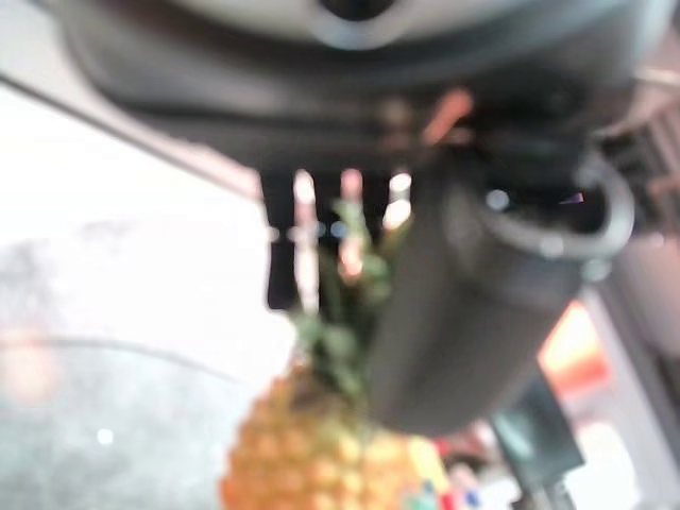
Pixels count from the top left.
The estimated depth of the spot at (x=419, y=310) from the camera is 6.2 centimeters.
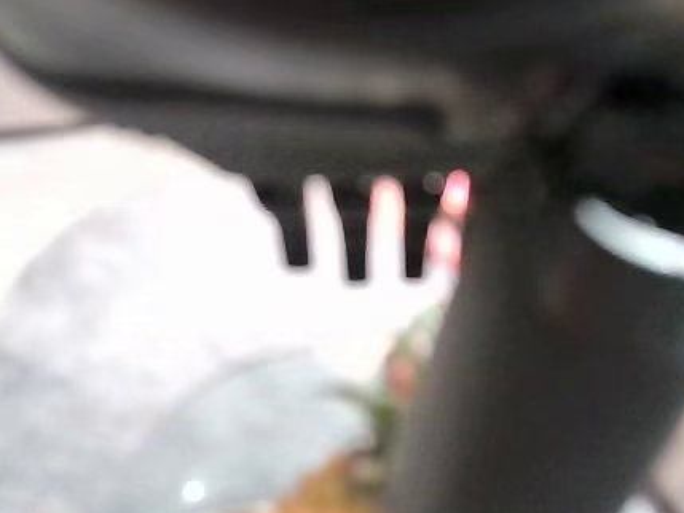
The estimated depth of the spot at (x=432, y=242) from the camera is 14.3 centimeters.
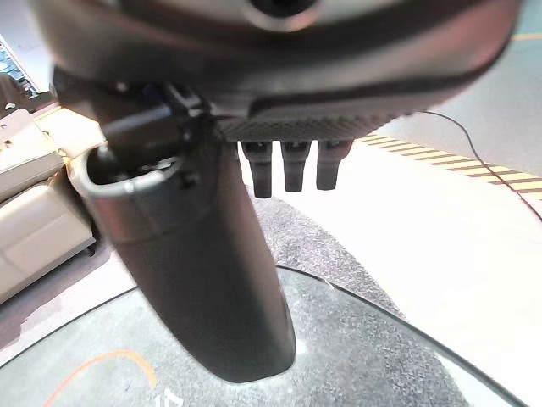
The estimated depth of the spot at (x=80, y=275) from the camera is 99.3 centimeters.
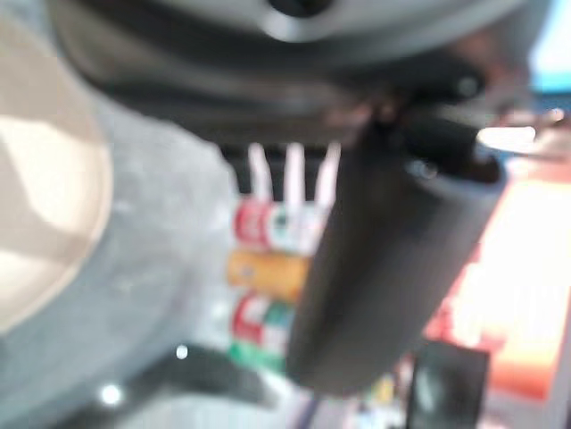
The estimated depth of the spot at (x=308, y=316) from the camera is 6.6 centimeters.
